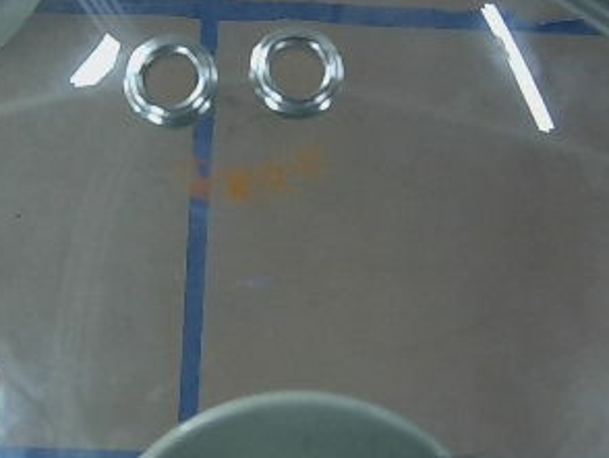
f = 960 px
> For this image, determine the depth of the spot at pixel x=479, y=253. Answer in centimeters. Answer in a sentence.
The distance between the lens and the spot at pixel x=479, y=253 is 47.9 centimeters.
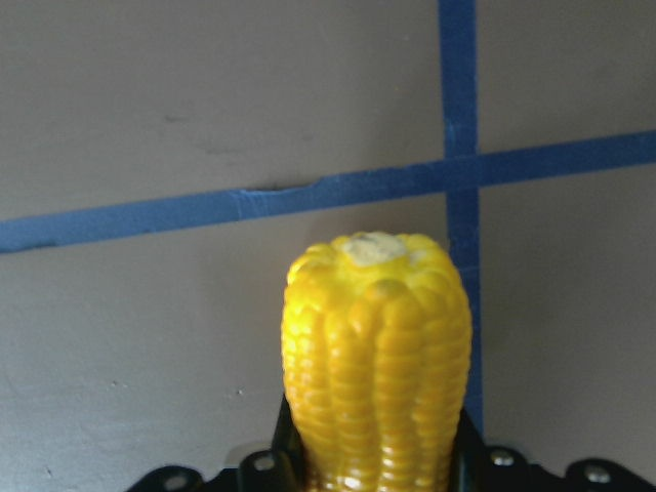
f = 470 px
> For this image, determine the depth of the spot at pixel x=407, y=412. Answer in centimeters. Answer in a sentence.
The distance between the lens and the spot at pixel x=407, y=412 is 11.2 centimeters.
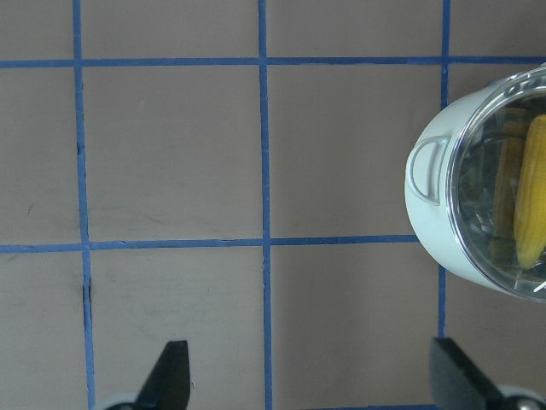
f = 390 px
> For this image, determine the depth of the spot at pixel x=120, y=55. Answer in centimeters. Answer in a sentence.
The distance between the lens and the spot at pixel x=120, y=55 is 51.3 centimeters.
